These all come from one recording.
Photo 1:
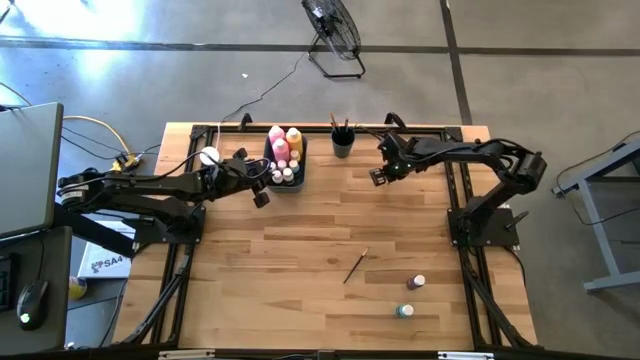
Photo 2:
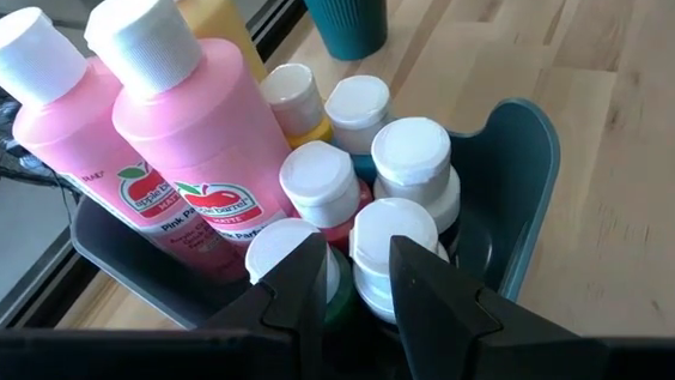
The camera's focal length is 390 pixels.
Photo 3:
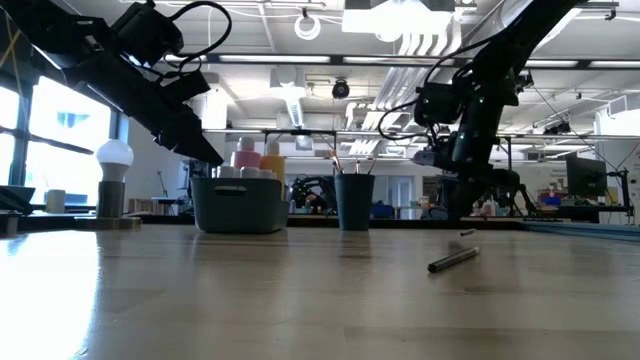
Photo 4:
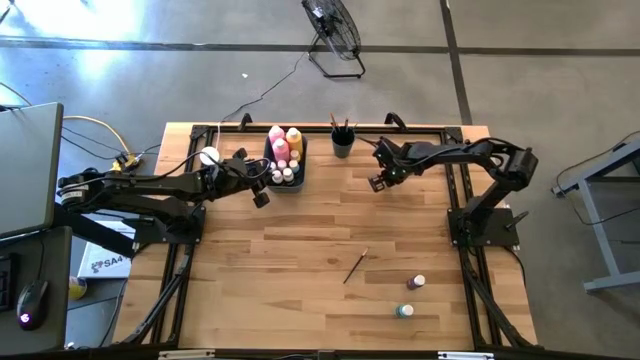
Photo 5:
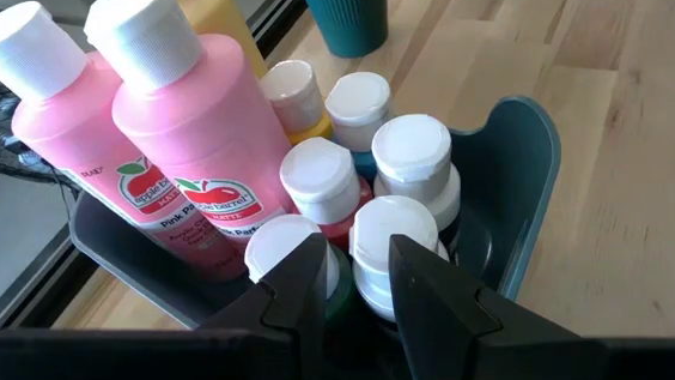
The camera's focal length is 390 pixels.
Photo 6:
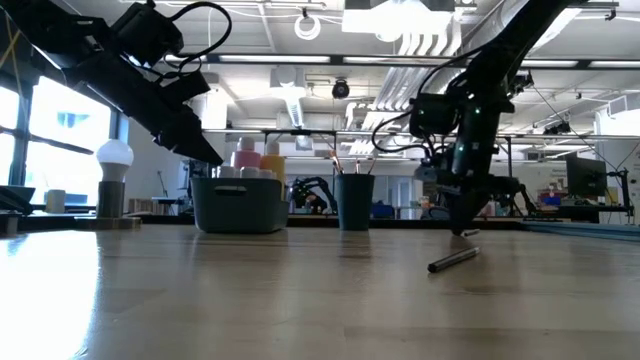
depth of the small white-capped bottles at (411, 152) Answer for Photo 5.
0.133m
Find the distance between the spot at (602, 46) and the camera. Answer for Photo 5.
0.274m
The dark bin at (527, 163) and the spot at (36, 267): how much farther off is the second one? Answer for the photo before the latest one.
1.307m
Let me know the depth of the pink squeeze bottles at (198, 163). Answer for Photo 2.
0.127m
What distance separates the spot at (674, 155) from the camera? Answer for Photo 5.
0.217m
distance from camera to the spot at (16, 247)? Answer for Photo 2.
1.581m
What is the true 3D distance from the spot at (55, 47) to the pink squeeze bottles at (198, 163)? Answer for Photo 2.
0.063m
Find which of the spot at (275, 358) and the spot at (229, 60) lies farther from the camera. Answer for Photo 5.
the spot at (229, 60)
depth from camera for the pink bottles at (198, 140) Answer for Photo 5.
0.121m
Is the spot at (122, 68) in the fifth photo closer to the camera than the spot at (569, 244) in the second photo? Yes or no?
yes
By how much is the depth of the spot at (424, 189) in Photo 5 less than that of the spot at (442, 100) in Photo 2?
0.148m
